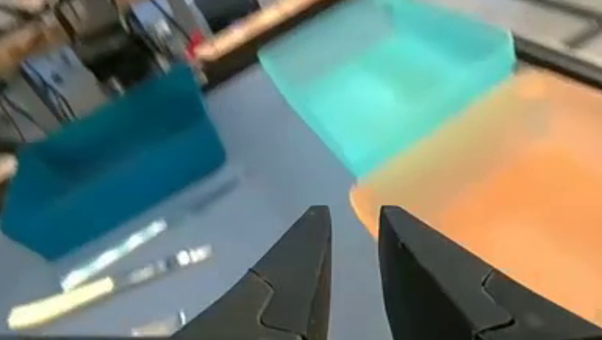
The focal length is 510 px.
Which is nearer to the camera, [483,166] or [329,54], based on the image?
[483,166]

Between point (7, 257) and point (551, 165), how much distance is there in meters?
0.543

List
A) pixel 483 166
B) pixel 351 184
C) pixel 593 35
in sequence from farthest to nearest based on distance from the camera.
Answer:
pixel 593 35, pixel 351 184, pixel 483 166

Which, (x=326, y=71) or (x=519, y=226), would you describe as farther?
(x=326, y=71)

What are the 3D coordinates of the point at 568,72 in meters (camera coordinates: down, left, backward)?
(-0.082, -0.227, -0.417)

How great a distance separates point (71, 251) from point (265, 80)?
0.281 m

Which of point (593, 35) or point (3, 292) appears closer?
point (3, 292)

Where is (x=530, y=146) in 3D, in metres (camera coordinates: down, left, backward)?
(-0.018, -0.174, -0.376)

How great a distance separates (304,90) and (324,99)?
0.038 m

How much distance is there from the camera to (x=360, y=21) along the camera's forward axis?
616 mm

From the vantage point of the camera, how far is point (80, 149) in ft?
2.097

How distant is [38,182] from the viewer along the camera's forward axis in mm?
591

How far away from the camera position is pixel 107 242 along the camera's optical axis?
505 millimetres

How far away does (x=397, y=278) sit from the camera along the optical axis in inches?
3.57

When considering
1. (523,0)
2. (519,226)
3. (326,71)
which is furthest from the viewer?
(523,0)

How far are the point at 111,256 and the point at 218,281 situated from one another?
13.5 centimetres

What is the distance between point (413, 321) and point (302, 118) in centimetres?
44.7

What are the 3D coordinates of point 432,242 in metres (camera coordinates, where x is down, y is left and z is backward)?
(0.012, -0.023, -0.087)

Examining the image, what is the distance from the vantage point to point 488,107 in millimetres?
382

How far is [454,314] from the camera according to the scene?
6.8cm

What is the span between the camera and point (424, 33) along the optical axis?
541mm

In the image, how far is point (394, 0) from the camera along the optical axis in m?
0.593

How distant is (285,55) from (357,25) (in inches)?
3.76
